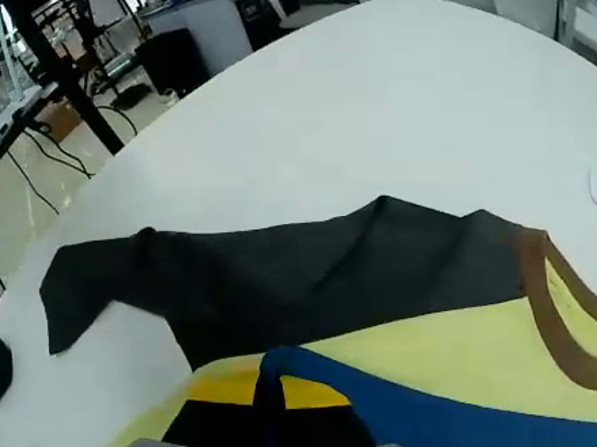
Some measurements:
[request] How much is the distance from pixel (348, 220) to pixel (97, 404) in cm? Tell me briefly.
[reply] Looks like 20.5 cm.
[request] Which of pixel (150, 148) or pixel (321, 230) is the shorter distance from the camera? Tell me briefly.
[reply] Pixel (321, 230) is closest.
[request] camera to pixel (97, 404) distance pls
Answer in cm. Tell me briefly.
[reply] It's roughly 12.6 cm from the lens.
